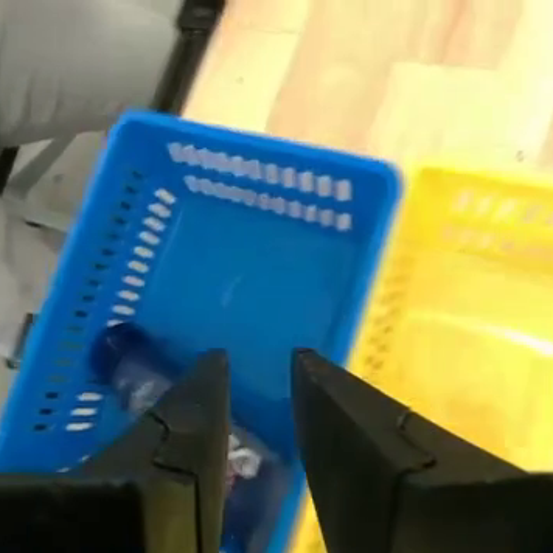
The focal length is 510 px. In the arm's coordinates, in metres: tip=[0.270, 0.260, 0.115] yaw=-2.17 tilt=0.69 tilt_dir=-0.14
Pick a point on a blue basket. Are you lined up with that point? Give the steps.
Blue basket: at (238, 156)
Spot straight below the gripper: (323, 389)
Error right in the image ≈ -0.020 m
Error up in the image ≈ 0.084 m
Image right, in the arm's axes = (cos(yaw), sin(yaw)) = (cos(-2.17), sin(-2.17)) = (-0.564, -0.826)
Image up, in the arm's axes = (-sin(yaw), cos(yaw)) = (0.826, -0.564)
Move = error right × image right + error up × image up = -0.020 × (-0.564, -0.826) + 0.084 × (0.826, -0.564) = (0.081, -0.031) m
Target = tip + move = (0.270, 0.260) + (0.081, -0.031) = (0.351, 0.229) m
Distance to move = √(0.081² + (-0.031)²) = 0.087 m
Lined up (within 0.02 m)? 0.087 ≥ 0.02, so no
